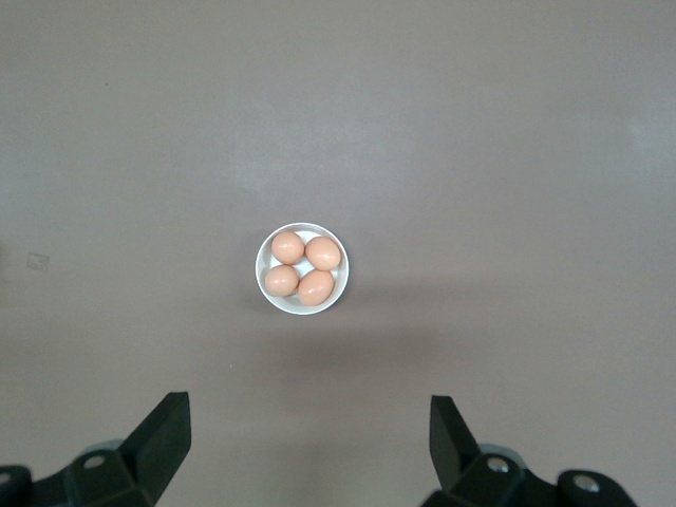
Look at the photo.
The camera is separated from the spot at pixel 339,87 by 54 centimetres.
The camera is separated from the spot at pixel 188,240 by 56 centimetres.
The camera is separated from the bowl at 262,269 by 53 centimetres.
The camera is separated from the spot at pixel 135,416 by 59 centimetres.
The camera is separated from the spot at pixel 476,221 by 57 centimetres.
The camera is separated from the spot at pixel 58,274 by 56 centimetres.
